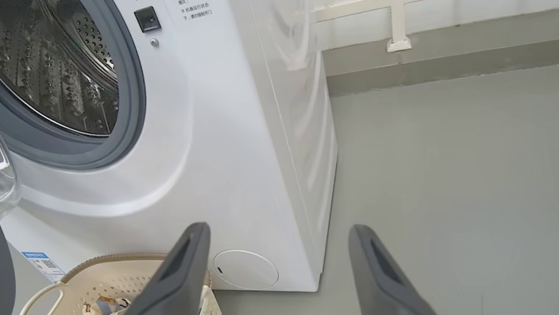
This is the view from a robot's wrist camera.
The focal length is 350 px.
I'd like the distance from the camera to pixel x=413, y=217. In centimeters, please.
65.6 cm.
Pixel x=507, y=286 vs pixel x=160, y=62, which is nearer the lens?
Pixel x=160, y=62.
Of pixel x=86, y=143 and pixel x=466, y=194, which lies nearer to the camera?
Pixel x=86, y=143.
How far is pixel x=395, y=183 from me, looking through this camera? In centimeters, please.
74.3 cm.
From the camera, how far is pixel x=498, y=195? In centimeters, please.
64.6 cm.
How far is pixel x=498, y=195 from pixel x=160, y=62? In centimeters, please.
61.0 cm.
